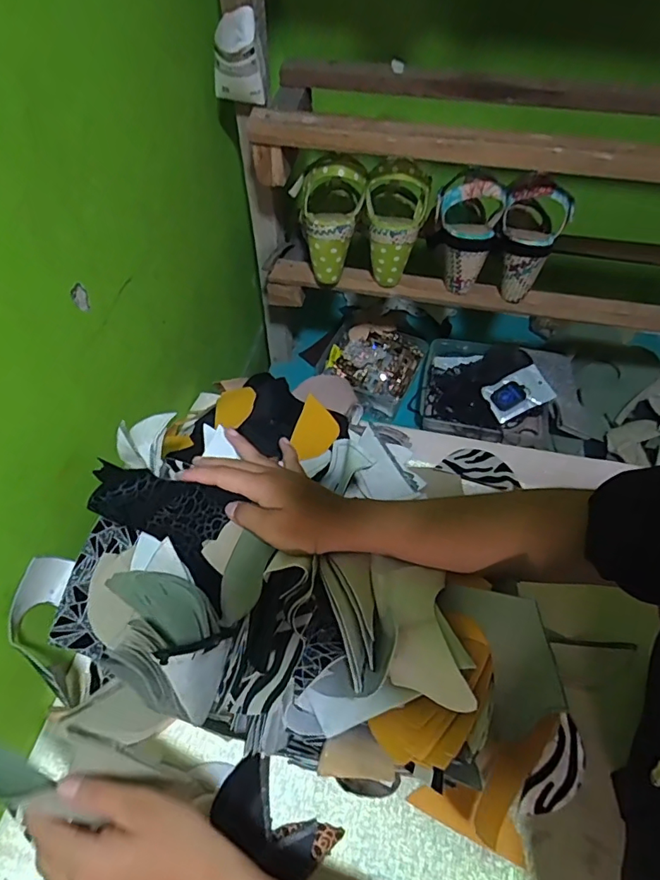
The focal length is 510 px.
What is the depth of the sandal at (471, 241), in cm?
65.3
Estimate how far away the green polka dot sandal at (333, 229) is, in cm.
66.3
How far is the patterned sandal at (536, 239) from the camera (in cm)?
63.6
